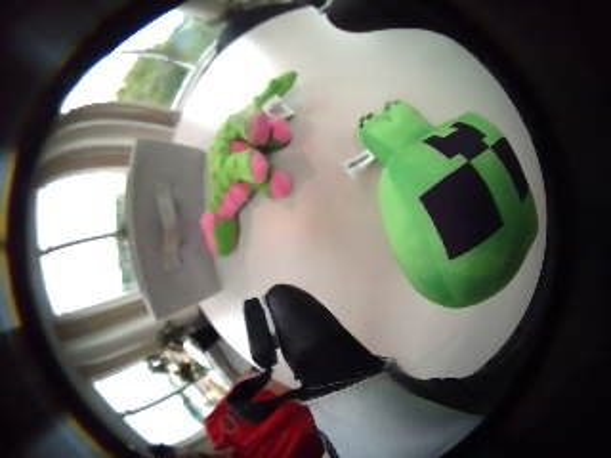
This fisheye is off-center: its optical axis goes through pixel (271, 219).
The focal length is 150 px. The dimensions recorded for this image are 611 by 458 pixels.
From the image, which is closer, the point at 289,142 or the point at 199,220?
the point at 289,142

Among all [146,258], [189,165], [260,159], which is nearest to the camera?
[260,159]

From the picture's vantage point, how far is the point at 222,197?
0.197 meters

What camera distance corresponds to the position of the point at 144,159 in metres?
0.193

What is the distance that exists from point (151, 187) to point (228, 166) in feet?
0.526

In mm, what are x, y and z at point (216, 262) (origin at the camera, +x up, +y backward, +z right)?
(-92, -296, -115)

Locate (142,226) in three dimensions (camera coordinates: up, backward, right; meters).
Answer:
(-0.011, -0.190, -0.208)

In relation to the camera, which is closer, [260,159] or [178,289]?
[260,159]

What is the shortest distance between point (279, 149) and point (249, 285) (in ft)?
0.719

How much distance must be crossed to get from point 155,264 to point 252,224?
18.1 cm

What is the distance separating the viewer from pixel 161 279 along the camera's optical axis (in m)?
0.205

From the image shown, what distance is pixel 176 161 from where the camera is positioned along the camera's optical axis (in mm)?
240

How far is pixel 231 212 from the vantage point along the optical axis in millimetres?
212

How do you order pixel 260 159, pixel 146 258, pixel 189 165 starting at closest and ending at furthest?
1. pixel 260 159
2. pixel 146 258
3. pixel 189 165

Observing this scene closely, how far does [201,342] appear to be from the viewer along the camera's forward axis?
1.278m

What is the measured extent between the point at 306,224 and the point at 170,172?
0.824 ft

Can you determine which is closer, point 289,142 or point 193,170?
point 289,142

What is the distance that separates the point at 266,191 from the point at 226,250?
0.126 meters

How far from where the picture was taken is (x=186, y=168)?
26.1cm

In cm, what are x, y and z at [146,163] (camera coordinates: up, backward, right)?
(9.6, -19.3, -21.3)

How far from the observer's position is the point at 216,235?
220 mm

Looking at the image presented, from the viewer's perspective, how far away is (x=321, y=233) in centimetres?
16.2

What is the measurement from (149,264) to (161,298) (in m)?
0.063
